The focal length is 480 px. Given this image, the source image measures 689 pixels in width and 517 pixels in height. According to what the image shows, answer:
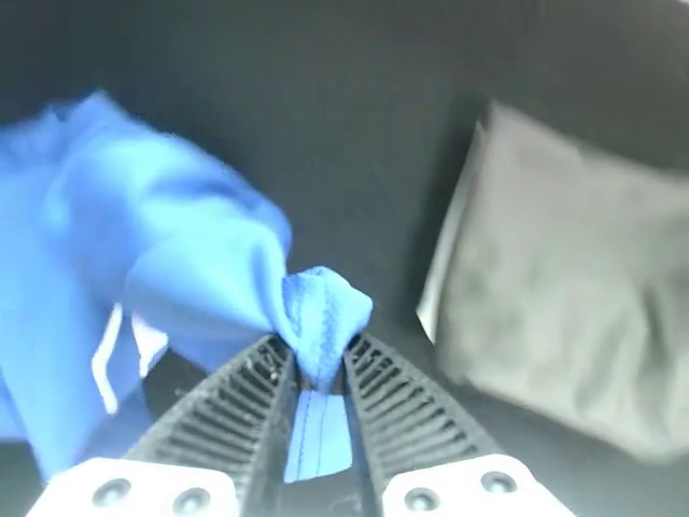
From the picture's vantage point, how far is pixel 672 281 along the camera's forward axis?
319 millimetres

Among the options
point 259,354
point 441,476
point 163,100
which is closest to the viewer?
point 441,476

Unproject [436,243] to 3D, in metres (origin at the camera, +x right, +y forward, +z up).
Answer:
(0.051, 0.313, 0.010)

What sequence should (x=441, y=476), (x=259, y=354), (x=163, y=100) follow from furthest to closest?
(x=163, y=100) > (x=259, y=354) > (x=441, y=476)

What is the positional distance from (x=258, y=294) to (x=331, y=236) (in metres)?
0.177

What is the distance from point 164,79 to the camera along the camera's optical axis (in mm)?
297

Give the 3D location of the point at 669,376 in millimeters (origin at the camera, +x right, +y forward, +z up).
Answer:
(194, 303, -73)

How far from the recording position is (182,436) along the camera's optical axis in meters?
0.088

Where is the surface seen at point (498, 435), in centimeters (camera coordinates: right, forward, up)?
(8.9, 30.9, -11.2)

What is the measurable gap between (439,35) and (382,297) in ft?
0.592

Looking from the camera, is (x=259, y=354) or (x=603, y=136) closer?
(x=259, y=354)

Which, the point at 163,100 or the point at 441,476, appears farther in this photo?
the point at 163,100

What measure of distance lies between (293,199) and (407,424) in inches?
8.86

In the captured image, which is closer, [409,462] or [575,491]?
[409,462]

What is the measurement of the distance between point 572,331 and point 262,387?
0.245 metres

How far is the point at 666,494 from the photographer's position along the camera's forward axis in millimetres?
321

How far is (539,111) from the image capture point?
332mm

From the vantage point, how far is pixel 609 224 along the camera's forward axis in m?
0.320

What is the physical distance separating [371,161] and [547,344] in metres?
0.156

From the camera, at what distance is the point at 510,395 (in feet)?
0.891

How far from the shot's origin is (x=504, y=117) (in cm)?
32.6

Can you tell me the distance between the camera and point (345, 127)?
1.020 ft

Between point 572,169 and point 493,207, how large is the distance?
0.068 m
